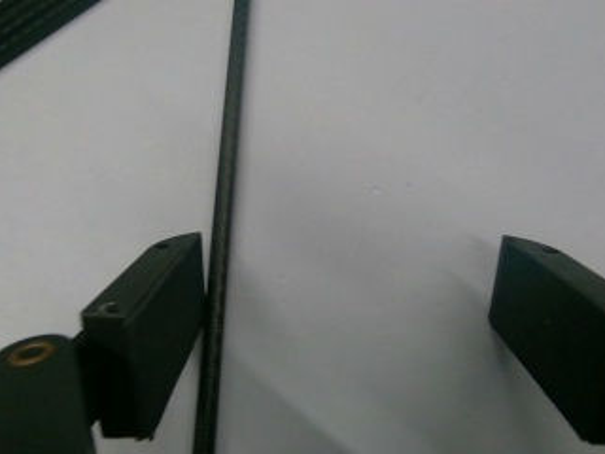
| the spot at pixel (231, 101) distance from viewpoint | 135 millimetres |
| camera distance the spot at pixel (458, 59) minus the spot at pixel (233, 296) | 33 millimetres |
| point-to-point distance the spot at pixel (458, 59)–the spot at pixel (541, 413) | 113 millimetres |
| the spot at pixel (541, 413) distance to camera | 98 millimetres |
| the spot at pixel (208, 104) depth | 135 millimetres |
